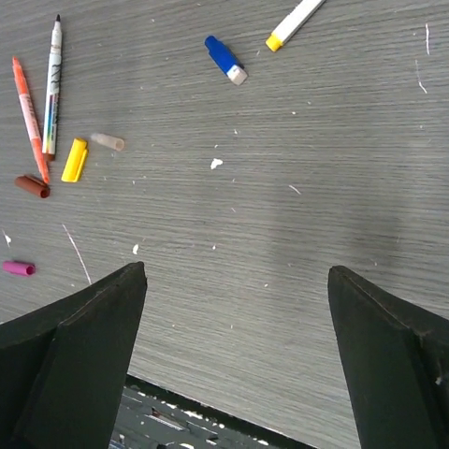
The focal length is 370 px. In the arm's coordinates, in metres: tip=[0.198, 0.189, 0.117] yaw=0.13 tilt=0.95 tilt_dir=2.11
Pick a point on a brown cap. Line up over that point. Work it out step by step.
Brown cap: pixel (28, 182)
Going straight down, the gripper lands at: (315, 251)
Offset right in the picture ≈ -0.290 m
Offset up in the picture ≈ 0.057 m
Picture right, in the arm's axes = (cos(yaw), sin(yaw)) = (cos(0.13), sin(0.13)) = (0.992, 0.130)
Picture up, in the arm's axes = (-sin(yaw), cos(yaw)) = (-0.130, 0.992)
Move = offset right * picture right + offset up * picture up = -0.290 * (0.992, 0.130) + 0.057 * (-0.130, 0.992) = (-0.295, 0.019) m
Target = tip + move = (0.198, 0.189) + (-0.295, 0.019) = (-0.097, 0.208) m
Length of the move = sqrt((-0.295)^2 + 0.019^2) = 0.296 m
Lined up before moving (within 0.02 m)? 0.296 >= 0.02, so no
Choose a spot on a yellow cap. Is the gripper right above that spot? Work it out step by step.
Yellow cap: pixel (79, 152)
Going straight down, the gripper lands at: (315, 251)
Offset right in the picture ≈ -0.215 m
Offset up in the picture ≈ 0.082 m
Picture right, in the arm's axes = (cos(yaw), sin(yaw)) = (cos(0.13), sin(0.13)) = (0.992, 0.130)
Picture up, in the arm's axes = (-sin(yaw), cos(yaw)) = (-0.130, 0.992)
Move = offset right * picture right + offset up * picture up = -0.215 * (0.992, 0.130) + 0.082 * (-0.130, 0.992) = (-0.224, 0.053) m
Target = tip + move = (0.198, 0.189) + (-0.224, 0.053) = (-0.026, 0.242) m
Length of the move = sqrt((-0.224)^2 + 0.053^2) = 0.230 m
Lined up (within 0.02 m)? 0.230 >= 0.02, so no
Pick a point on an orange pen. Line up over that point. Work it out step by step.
Orange pen: pixel (20, 79)
Going straight down, the gripper lands at: (315, 251)
Offset right in the picture ≈ -0.301 m
Offset up in the picture ≈ 0.161 m
Picture right, in the arm's axes = (cos(yaw), sin(yaw)) = (cos(0.13), sin(0.13)) = (0.992, 0.130)
Picture up, in the arm's axes = (-sin(yaw), cos(yaw)) = (-0.130, 0.992)
Move = offset right * picture right + offset up * picture up = -0.301 * (0.992, 0.130) + 0.161 * (-0.130, 0.992) = (-0.320, 0.121) m
Target = tip + move = (0.198, 0.189) + (-0.320, 0.121) = (-0.122, 0.310) m
Length of the move = sqrt((-0.320)^2 + 0.121^2) = 0.342 m
Lined up before moving (within 0.02 m)? 0.342 >= 0.02, so no
